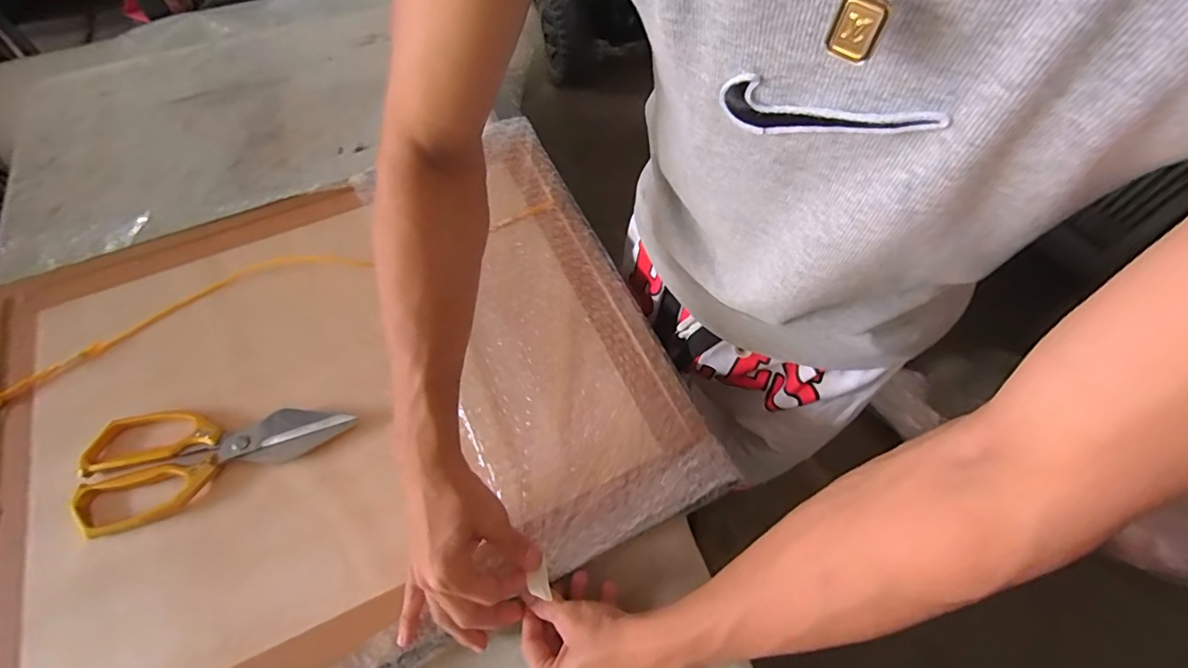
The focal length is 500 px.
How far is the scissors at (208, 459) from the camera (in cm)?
44.2
